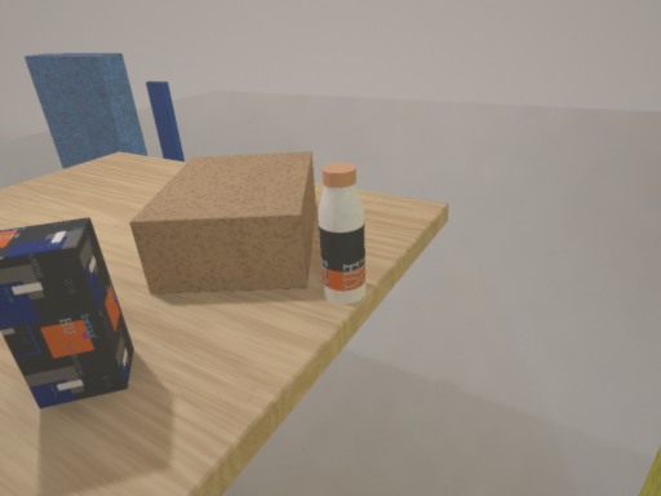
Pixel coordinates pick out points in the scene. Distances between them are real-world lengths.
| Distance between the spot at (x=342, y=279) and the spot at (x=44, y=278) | 0.236 m |
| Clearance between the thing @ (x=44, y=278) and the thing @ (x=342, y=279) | 0.179 m |
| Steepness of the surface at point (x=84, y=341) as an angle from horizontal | 90° |
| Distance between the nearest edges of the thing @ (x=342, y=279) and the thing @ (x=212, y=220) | 0.018 m |
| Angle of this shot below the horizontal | 28° |
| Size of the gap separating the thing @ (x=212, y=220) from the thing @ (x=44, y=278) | 0.086 m |
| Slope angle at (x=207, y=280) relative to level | 90° |
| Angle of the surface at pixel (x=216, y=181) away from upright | 90° |
